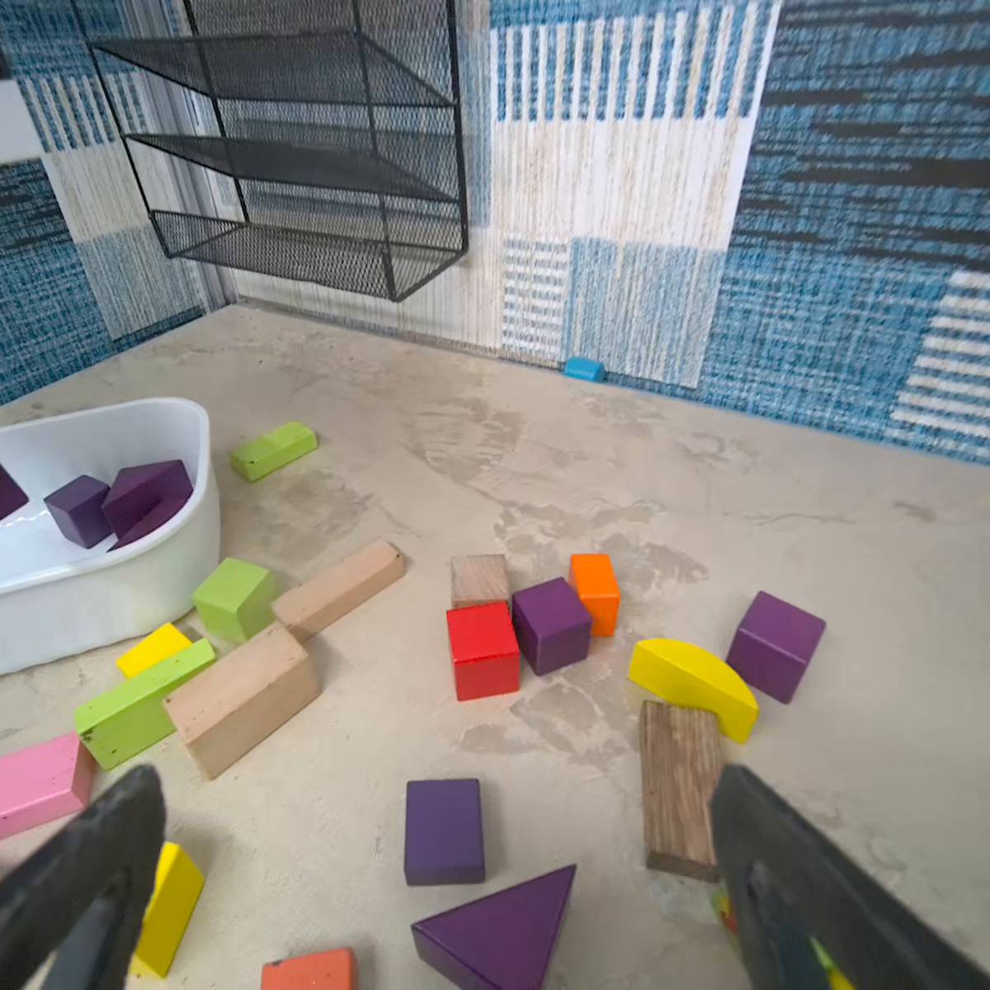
The lateral move that lines the hand up with the orange block @ column 594, row 582 is 76 millimeters to the right.
Horizontally, the purple cube @ column 775, row 637 is offset from the gripper to the right.
Measured at the fingertips, my distance to the purple block @ column 440, row 802 is 140 millimeters.
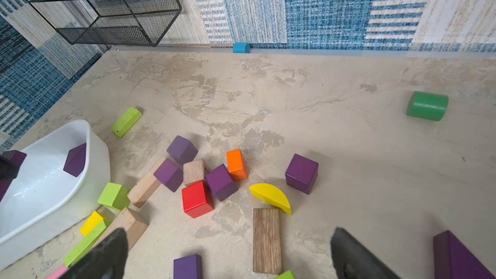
The lateral move that lines the hand up with the red cube @ column 197, row 200 is 42 millimeters to the left.
Horizontally, the purple cube @ column 301, row 171 is offset from the gripper to the right.
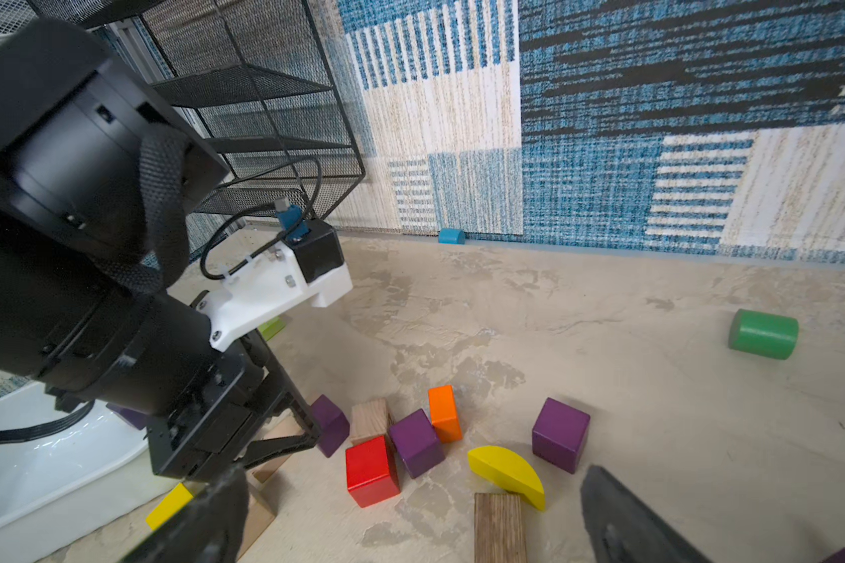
The lateral move that lines the hand up with the cube @ column 560, row 427 is 95 millimeters to the right.
Horizontally, the red block @ column 369, row 460 is offset from the gripper to the left.
